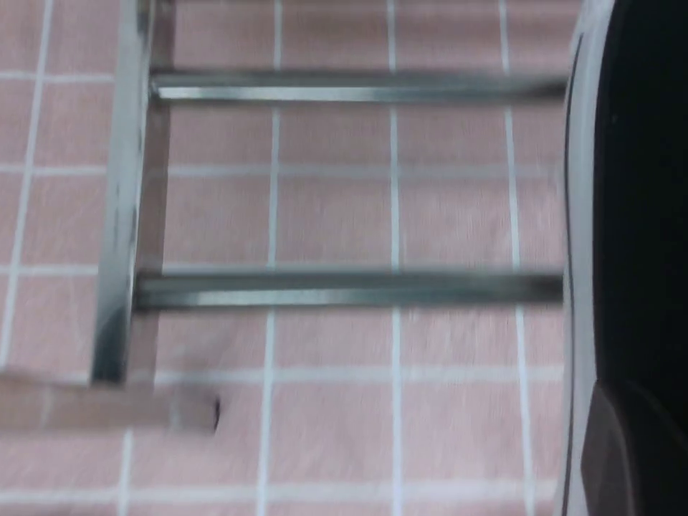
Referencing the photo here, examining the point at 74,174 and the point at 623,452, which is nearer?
the point at 623,452

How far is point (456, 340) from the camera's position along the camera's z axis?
25.0 cm

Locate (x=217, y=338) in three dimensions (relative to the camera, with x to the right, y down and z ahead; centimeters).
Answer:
(-4.8, 3.1, 25.0)

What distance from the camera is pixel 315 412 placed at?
242 mm

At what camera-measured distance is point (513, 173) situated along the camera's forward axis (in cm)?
27.1

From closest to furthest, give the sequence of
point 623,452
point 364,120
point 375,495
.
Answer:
point 623,452
point 375,495
point 364,120

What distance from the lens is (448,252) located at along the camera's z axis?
26.1 centimetres

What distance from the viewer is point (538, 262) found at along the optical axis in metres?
0.260

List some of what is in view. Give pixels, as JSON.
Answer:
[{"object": "rack bars", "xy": [349, 287]}]

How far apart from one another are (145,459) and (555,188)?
0.632 ft

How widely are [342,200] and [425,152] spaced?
4.2 centimetres

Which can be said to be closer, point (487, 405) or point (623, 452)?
point (623, 452)

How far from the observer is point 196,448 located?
0.238 meters

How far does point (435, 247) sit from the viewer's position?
261mm

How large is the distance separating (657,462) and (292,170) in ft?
0.674

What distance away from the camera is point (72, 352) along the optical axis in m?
0.250

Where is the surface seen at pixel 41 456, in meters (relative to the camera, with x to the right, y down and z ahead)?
(-0.107, 0.071, 0.238)

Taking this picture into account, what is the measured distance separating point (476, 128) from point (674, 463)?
0.685 feet
